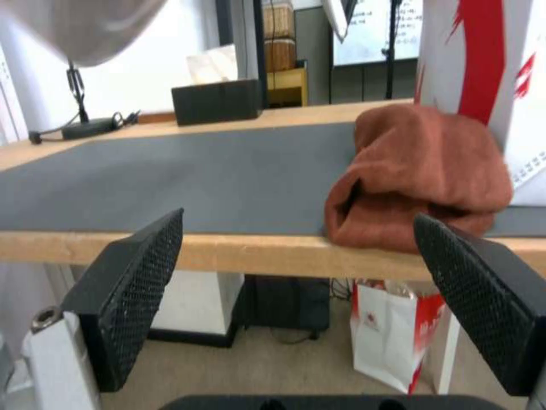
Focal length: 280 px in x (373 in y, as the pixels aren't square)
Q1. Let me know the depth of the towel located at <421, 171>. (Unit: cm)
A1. about 18.6 cm

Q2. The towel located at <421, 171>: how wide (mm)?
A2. about 115 mm

